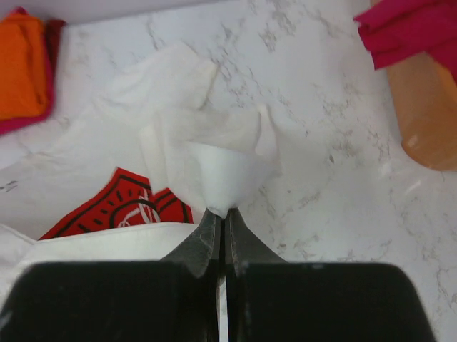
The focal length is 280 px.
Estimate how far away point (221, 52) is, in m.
0.517
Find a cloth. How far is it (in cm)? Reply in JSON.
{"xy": [24, 99], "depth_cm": 51.5}
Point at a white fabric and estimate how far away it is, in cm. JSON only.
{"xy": [213, 157], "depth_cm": 13.4}
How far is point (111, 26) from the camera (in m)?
0.602
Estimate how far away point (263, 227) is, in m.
0.413
